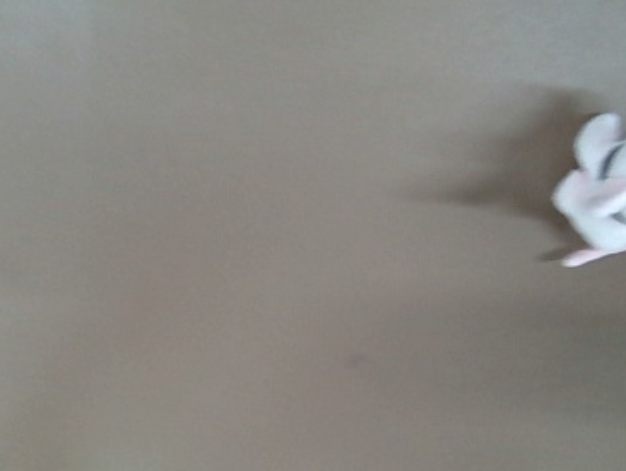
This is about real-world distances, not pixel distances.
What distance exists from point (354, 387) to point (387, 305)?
3.76 inches

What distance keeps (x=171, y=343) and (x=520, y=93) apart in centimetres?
40.8

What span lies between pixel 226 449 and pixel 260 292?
0.600 ft

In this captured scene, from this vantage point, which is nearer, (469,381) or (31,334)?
(31,334)

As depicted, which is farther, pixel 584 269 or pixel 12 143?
pixel 584 269

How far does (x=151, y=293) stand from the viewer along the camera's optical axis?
2.115 feet

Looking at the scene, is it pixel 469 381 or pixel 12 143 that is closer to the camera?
pixel 12 143

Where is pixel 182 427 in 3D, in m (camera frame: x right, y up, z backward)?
(-0.139, -0.203, -0.682)

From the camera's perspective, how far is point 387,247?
2.140 feet

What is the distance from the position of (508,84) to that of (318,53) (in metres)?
0.174

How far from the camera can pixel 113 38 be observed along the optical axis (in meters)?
0.588

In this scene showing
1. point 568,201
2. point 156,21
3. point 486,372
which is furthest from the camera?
point 486,372

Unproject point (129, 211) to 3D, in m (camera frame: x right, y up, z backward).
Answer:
(-0.175, 0.022, -0.624)

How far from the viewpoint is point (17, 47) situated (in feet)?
1.912

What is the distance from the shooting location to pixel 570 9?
2.015ft

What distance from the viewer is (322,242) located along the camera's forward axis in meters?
0.646

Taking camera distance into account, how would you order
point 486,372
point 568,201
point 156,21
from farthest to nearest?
1. point 486,372
2. point 568,201
3. point 156,21

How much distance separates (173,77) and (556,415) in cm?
52.2

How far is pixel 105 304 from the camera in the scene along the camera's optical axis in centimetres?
64.4

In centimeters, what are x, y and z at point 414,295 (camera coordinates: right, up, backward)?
(10.0, -6.1, -66.6)

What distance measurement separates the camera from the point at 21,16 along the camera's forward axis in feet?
1.894

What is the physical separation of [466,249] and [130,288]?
1.085ft

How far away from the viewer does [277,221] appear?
2.092 ft
